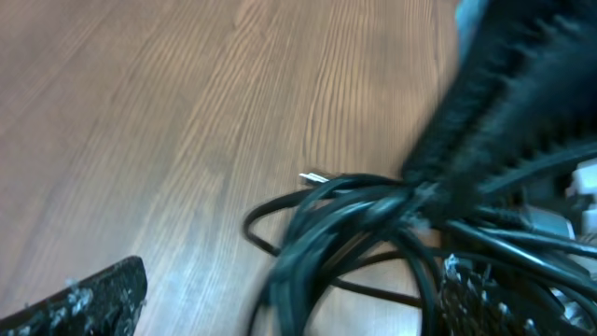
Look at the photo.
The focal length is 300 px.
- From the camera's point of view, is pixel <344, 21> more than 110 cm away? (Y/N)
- N
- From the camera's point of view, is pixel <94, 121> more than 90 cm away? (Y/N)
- N
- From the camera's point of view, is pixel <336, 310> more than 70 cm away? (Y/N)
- N
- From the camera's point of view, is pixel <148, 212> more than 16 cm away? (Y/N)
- Y
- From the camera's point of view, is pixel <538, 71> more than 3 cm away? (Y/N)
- Y
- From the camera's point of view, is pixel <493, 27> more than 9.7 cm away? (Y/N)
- N
